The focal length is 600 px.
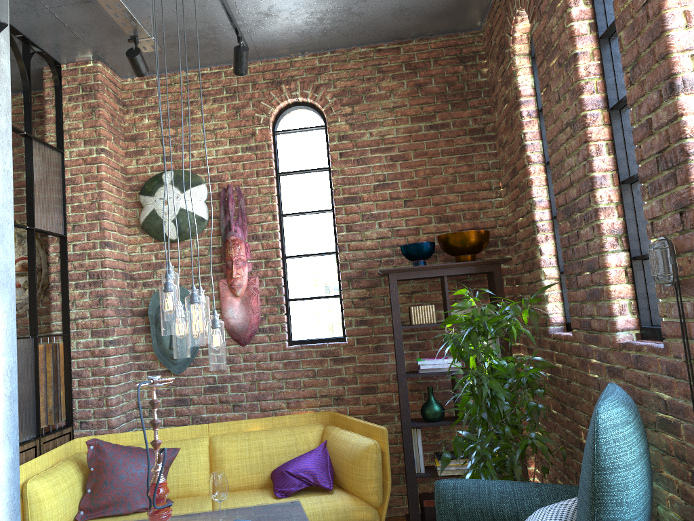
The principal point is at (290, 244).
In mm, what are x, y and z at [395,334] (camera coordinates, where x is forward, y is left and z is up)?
(3732, -658, -556)

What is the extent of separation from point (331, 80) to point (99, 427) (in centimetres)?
287

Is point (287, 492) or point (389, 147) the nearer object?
point (287, 492)

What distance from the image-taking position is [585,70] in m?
2.51

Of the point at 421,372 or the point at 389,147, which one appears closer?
the point at 421,372

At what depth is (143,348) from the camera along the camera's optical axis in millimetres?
4302

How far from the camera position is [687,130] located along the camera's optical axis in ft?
5.72

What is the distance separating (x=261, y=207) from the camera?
4.29 metres

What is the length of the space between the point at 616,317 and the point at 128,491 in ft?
8.74

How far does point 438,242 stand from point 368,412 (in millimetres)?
1249

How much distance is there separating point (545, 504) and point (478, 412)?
1.53ft

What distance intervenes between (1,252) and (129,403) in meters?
1.61

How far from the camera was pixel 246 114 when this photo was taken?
4.38 metres

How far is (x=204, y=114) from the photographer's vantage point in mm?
4441

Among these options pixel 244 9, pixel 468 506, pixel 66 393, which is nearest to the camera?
pixel 468 506

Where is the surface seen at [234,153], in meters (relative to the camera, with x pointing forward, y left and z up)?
(4.36, 0.41, 0.67)

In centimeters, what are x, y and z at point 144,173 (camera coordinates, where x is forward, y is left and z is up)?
(445, 109, 53)

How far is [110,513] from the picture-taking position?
3.33 meters

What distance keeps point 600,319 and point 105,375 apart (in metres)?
2.96

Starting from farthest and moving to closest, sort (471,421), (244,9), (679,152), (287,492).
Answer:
(244,9) > (287,492) > (471,421) > (679,152)

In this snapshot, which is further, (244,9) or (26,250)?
(26,250)

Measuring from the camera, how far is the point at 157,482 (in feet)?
7.97

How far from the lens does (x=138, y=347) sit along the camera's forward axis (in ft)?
14.1
